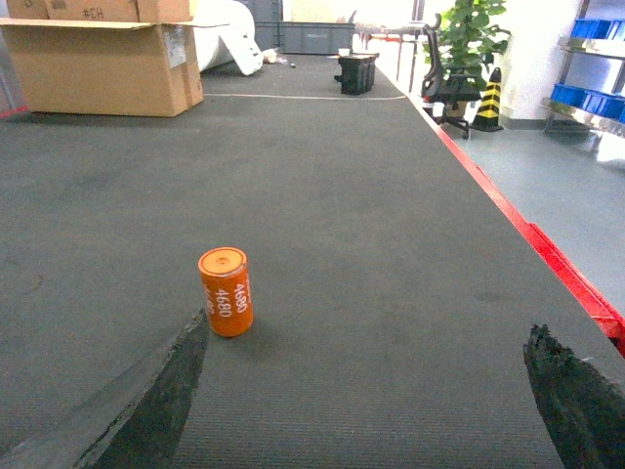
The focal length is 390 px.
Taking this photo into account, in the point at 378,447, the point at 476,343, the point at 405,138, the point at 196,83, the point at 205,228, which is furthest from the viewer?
the point at 196,83

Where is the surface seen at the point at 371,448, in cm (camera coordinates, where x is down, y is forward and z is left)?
(16.4, 31.1, -4.1)

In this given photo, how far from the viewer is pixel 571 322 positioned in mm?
431

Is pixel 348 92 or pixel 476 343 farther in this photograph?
pixel 348 92

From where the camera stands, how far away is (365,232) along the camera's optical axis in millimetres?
599

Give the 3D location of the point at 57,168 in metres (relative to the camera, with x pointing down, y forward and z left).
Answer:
(-0.154, 0.802, 0.542)

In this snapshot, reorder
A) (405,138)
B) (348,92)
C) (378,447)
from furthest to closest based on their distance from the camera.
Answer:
(348,92) > (405,138) > (378,447)

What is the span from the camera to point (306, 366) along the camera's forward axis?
0.37 meters

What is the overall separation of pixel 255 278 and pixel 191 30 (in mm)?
1058

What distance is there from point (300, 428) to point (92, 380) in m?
0.19

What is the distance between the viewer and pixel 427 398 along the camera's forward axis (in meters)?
0.34

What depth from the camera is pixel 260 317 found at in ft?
1.39

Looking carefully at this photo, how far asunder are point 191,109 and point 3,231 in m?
0.81

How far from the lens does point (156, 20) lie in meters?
1.05

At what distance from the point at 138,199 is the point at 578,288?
2.235 ft

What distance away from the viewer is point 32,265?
0.50 m

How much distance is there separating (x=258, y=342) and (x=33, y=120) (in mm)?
1145

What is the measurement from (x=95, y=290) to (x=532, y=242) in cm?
60.0

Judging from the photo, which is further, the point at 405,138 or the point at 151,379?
the point at 405,138

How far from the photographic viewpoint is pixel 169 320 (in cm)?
41.8

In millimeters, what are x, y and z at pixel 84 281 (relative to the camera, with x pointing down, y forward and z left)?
(47, 474, 287)

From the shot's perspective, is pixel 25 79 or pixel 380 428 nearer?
pixel 380 428

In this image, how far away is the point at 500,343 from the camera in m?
0.40
